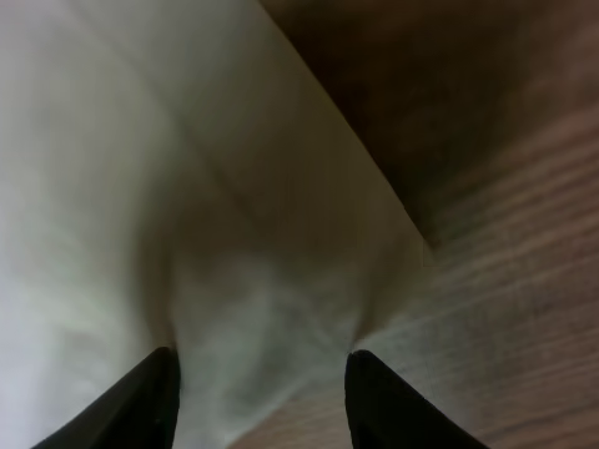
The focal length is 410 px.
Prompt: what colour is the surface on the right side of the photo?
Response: It's brown, with lighter and darker streaks.

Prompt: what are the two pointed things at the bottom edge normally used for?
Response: Gripping and picking things up.

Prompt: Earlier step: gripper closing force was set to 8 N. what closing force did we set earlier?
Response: 8 N

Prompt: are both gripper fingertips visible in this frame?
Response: Yes, both tips show at the bottom edge.

Prompt: Range to the spot at (253, 299)? Report lengths in cm.
Response: 10.5

Prompt: depth of the spot at pixel (593, 382)
Report lengths in cm.
Response: 12.2

